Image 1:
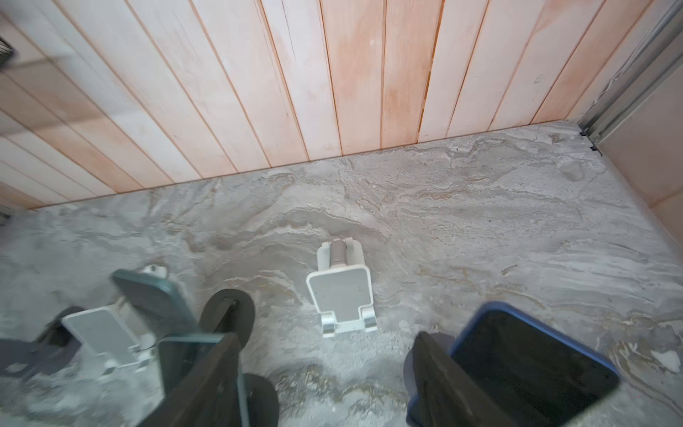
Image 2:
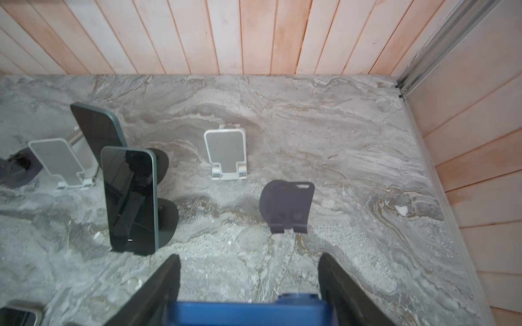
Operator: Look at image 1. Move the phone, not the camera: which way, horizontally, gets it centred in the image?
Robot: Left
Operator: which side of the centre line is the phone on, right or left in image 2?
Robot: Left
